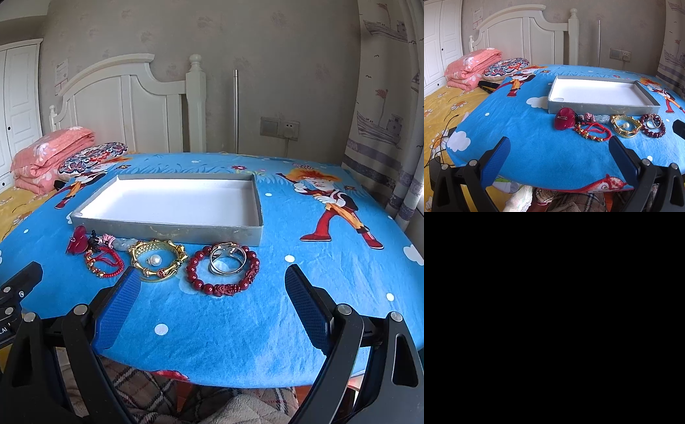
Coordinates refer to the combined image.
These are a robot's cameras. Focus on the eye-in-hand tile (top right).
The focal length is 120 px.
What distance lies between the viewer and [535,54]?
1008 millimetres

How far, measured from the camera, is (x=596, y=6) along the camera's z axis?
25.20 inches

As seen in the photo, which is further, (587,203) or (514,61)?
(514,61)

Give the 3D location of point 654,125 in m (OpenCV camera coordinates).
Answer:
(0.234, 0.047, 0.202)

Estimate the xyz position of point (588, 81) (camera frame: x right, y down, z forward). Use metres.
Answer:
(0.111, -0.079, 0.374)

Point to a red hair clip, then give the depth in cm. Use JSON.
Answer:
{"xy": [564, 121], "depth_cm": 21.4}

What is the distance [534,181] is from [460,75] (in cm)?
109.9

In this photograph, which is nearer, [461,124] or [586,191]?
[586,191]

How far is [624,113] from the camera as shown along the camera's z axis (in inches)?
9.39

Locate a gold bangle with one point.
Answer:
(625, 128)

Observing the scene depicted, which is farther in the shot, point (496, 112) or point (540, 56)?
point (540, 56)

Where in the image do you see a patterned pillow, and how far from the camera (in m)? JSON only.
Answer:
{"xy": [506, 68], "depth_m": 0.712}

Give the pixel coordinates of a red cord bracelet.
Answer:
(592,133)

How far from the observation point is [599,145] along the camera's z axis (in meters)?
0.184

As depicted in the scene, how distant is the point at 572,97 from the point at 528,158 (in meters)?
0.197

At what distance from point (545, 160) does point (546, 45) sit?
0.972 m

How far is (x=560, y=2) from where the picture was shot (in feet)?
2.346

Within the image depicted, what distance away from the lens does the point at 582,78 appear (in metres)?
0.380

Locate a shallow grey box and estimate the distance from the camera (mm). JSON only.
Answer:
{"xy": [602, 109], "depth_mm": 238}

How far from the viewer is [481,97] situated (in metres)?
0.722

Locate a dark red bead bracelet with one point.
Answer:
(654, 131)

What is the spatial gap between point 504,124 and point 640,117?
12.39 inches

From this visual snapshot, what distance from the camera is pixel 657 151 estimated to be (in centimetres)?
14.8
